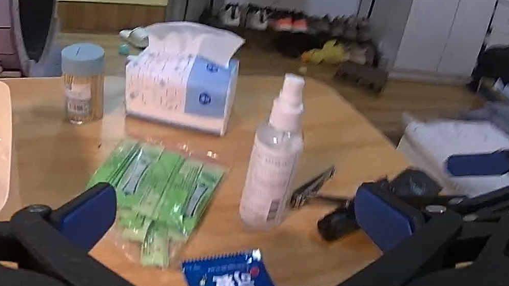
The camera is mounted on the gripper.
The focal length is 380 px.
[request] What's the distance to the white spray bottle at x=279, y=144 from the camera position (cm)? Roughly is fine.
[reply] That's 27 cm.
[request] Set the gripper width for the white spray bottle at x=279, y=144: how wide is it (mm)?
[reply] 35 mm
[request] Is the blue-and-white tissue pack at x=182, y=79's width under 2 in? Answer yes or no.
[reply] No
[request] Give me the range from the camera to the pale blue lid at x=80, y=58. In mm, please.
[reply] The camera is 362 mm from the pale blue lid at x=80, y=58.
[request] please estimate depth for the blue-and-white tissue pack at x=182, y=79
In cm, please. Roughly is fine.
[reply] 39 cm, roughly.
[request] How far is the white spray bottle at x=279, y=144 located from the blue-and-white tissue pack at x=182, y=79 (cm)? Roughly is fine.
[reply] About 16 cm apart.
